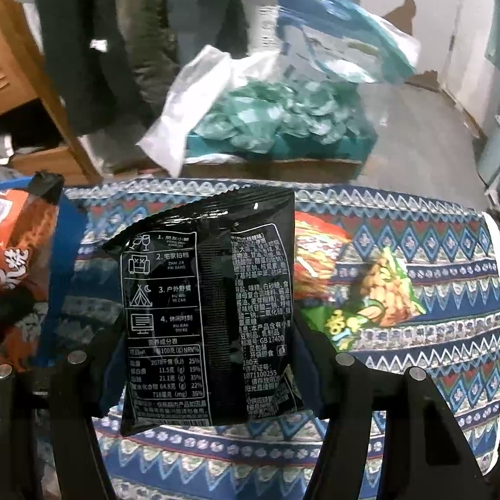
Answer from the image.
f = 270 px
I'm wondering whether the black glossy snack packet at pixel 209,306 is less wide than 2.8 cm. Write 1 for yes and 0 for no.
0

